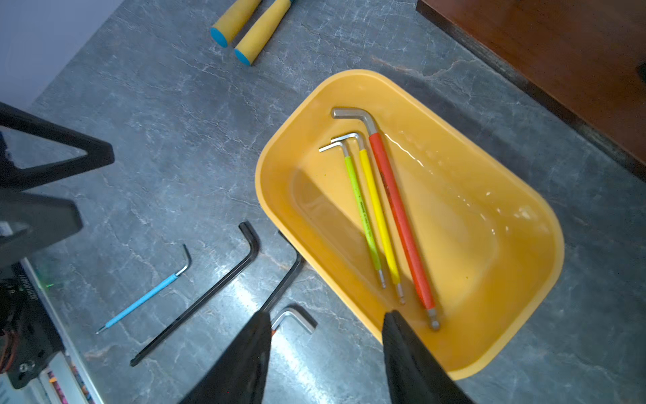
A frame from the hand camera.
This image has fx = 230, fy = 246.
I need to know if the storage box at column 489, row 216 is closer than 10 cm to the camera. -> No
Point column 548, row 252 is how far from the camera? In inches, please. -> Around 6.8 in
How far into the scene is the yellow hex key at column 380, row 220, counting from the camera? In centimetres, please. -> Around 24.4 cm
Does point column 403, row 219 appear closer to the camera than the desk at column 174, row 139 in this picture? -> Yes
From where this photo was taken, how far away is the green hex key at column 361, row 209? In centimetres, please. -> Around 25.1 cm
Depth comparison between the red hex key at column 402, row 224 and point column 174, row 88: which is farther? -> Point column 174, row 88
